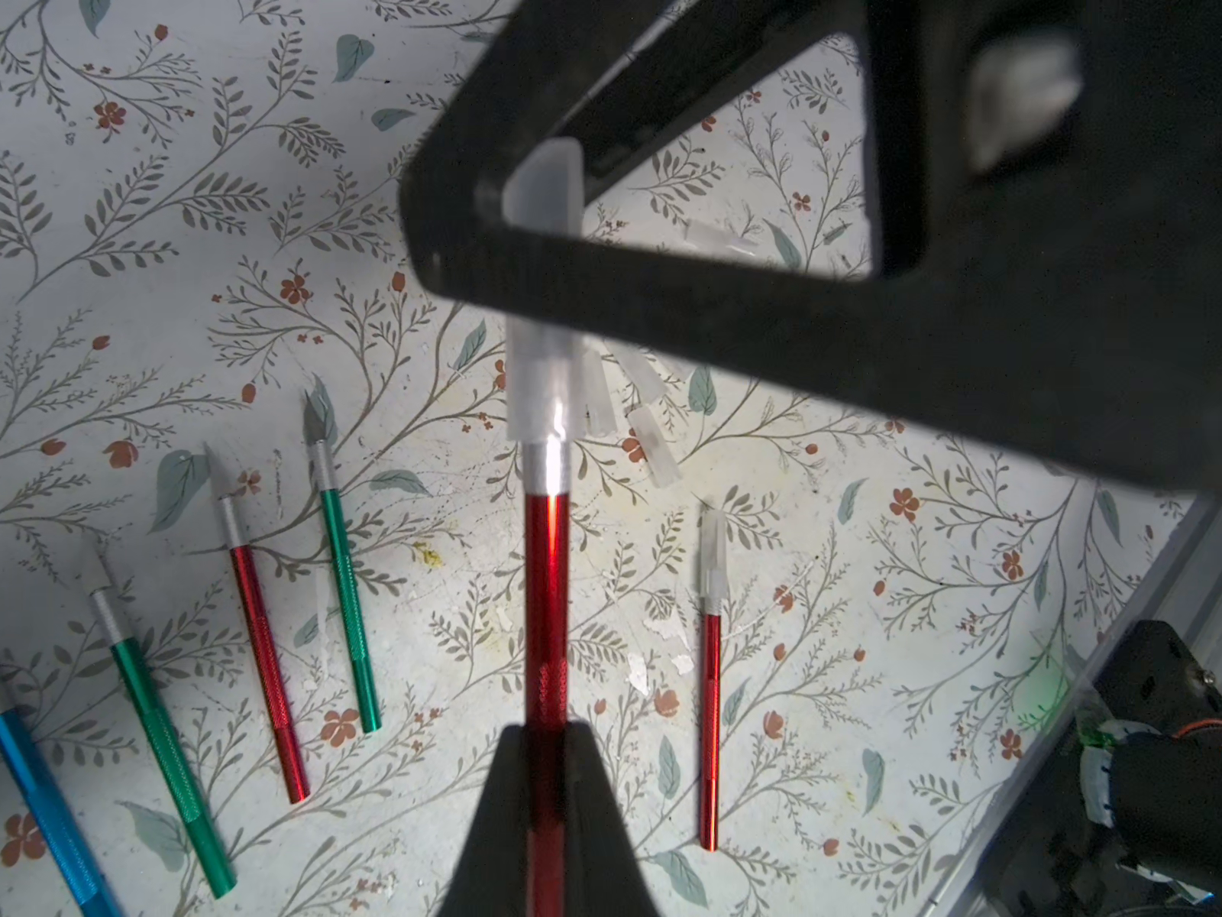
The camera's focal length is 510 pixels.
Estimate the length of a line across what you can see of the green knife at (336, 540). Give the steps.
True size: about 13.5 cm
Endpoints: (308, 396), (374, 730)
Size in the image = sqrt((374 - 308)^2 + (730 - 396)^2) = 340 px
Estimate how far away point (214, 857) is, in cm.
18.5
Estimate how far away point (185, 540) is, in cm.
20.9
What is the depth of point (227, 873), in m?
0.19
